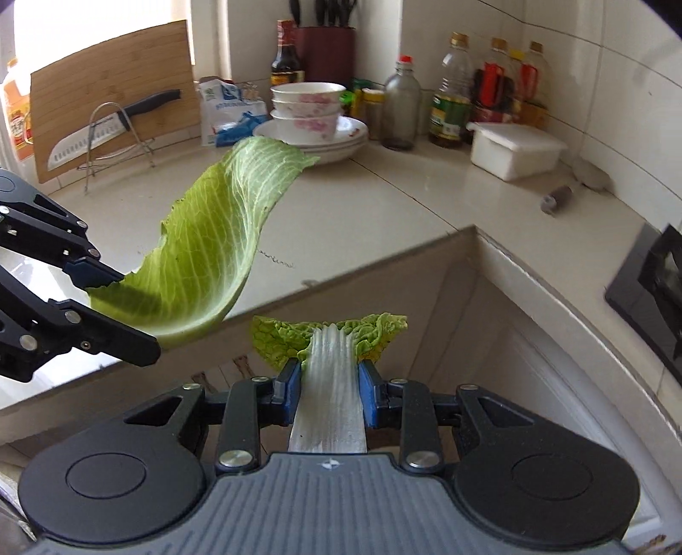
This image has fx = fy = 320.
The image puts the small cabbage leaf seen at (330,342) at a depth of 148 millimetres.
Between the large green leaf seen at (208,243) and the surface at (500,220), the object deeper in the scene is the surface at (500,220).
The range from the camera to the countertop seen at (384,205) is 376 millimetres.
